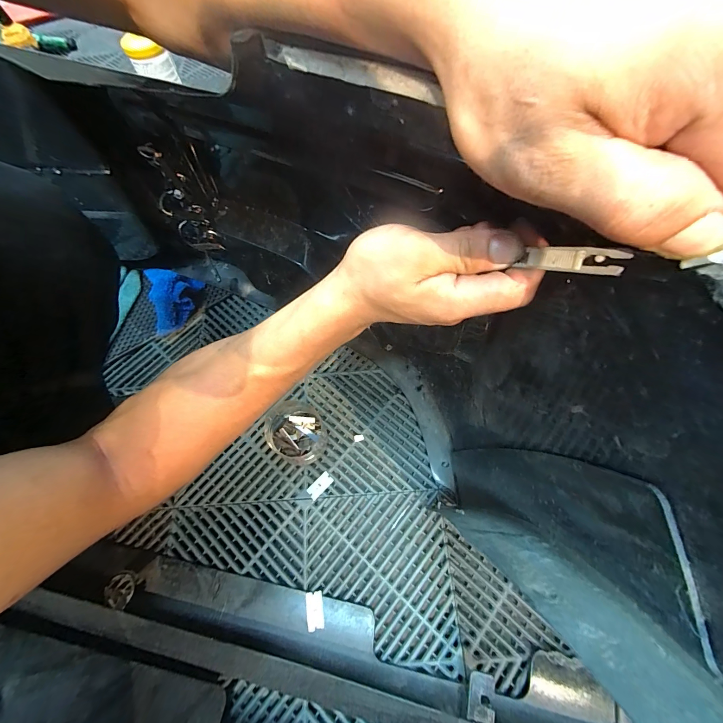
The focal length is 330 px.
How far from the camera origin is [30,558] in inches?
7.03

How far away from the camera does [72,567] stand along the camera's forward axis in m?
0.445

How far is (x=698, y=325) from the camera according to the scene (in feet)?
0.384

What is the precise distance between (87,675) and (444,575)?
0.442 m

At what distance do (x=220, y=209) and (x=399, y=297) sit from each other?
36.7cm

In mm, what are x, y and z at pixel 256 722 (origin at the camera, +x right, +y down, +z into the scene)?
(-125, 432, 389)

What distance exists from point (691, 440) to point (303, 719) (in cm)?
50.3

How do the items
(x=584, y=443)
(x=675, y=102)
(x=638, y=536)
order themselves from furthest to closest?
(x=584, y=443) > (x=638, y=536) > (x=675, y=102)

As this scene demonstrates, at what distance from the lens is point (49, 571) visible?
0.199 meters

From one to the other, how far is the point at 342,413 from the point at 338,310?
1.111 feet

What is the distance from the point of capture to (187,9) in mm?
172

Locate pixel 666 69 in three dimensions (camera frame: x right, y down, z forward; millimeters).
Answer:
(71, -68, 76)

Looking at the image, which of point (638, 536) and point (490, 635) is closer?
point (638, 536)

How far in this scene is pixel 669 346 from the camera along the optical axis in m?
0.130

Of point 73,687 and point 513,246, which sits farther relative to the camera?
point 73,687

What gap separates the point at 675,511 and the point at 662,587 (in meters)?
0.042

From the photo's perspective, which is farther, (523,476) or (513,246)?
(523,476)

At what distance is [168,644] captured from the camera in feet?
1.307

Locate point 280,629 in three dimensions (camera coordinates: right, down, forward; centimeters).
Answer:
(-10.4, 34.3, 41.6)

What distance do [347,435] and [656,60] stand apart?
19.44 inches

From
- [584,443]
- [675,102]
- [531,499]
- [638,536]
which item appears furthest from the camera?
[531,499]

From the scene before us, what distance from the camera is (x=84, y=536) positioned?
21.1cm

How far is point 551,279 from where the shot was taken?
8.25 inches
